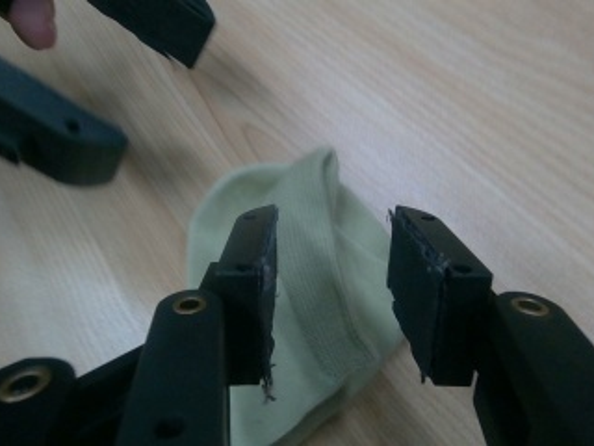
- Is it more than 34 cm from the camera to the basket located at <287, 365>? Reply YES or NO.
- No basket in view, so I can't say.
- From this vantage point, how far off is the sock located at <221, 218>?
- That's 14.9 cm.
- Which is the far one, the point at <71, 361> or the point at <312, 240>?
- I'd go with the point at <71, 361>.
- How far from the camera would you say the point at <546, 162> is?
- 15.4 cm, roughly.
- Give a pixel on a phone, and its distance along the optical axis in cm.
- I don't see a phone.
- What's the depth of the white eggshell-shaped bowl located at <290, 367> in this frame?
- There isn't a white eggshell-shaped bowl in this view.
